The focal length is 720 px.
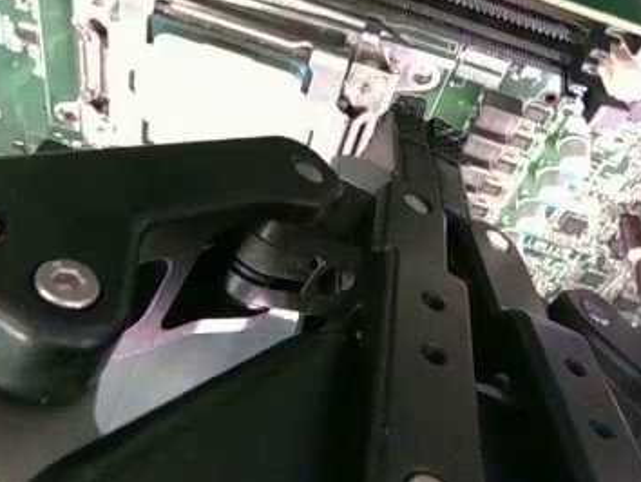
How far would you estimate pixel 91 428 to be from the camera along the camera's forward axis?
0.074m

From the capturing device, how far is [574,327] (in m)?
0.114

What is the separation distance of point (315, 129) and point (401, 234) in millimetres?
86

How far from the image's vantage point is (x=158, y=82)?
19.0 centimetres

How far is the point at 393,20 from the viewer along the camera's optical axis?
6.52 inches

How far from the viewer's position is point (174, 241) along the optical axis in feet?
0.310

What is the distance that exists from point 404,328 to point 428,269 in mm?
17

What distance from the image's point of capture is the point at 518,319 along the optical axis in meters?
0.098

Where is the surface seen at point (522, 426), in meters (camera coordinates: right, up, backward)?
(0.024, -0.022, -0.087)

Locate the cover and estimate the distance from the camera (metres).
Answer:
[180,80], 0.187 metres

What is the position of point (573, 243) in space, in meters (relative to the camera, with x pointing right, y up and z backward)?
(0.076, -0.001, -0.214)

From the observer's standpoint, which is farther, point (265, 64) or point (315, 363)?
point (265, 64)

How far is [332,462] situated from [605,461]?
29 mm

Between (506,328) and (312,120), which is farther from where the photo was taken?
(312,120)

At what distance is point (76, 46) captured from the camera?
190 mm

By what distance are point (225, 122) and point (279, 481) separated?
0.141 m

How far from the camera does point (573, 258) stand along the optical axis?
0.219 metres

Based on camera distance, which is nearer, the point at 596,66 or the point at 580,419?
the point at 580,419
